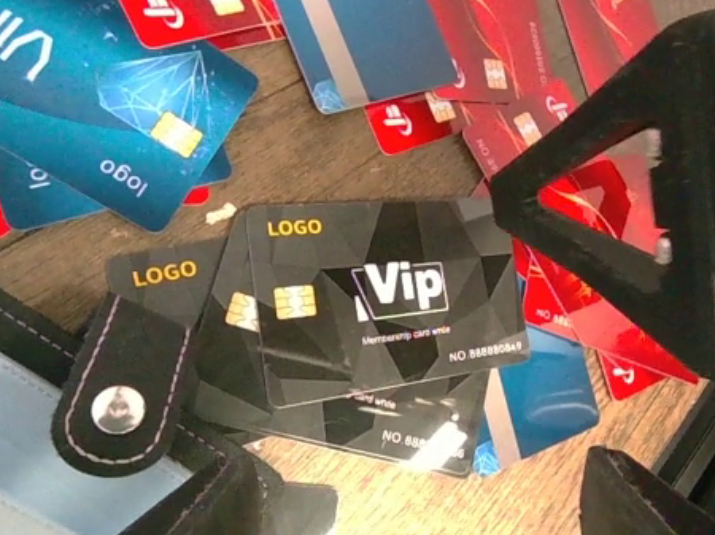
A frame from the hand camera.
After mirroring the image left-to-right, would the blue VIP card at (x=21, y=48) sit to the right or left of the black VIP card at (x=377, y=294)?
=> right
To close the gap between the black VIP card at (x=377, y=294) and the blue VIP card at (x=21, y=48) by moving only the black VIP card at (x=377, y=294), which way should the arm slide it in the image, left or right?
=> left
